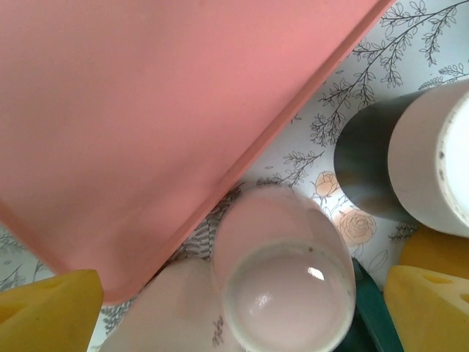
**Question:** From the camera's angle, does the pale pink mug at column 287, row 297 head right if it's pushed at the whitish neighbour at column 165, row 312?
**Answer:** No.

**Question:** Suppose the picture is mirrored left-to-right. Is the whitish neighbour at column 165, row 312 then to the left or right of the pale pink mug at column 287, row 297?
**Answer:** Right.

